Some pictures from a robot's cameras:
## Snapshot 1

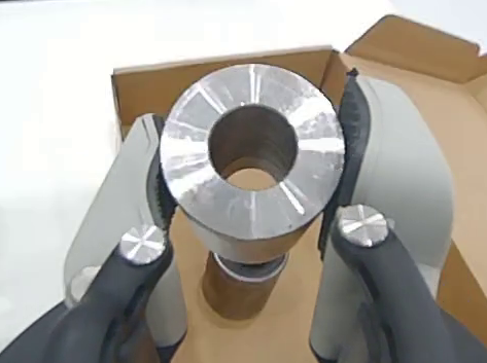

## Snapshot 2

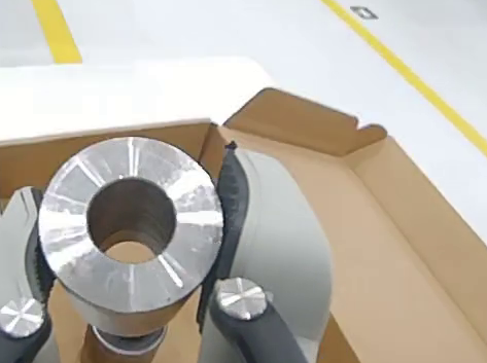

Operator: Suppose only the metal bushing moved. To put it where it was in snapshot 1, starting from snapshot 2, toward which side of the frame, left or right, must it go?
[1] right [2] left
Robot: 1
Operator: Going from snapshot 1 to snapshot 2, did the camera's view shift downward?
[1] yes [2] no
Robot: 2
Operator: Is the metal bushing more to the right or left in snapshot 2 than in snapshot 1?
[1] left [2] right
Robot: 1
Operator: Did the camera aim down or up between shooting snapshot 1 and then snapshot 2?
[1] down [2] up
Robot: 2
